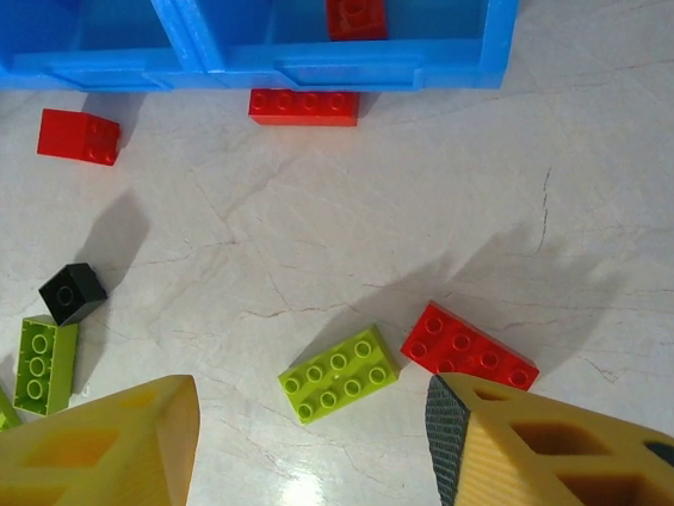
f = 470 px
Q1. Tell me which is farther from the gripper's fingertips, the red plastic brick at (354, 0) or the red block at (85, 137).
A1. The red block

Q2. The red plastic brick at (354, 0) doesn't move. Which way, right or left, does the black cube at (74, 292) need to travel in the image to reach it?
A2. Right

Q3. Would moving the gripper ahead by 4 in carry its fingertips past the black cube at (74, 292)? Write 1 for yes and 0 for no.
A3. 0

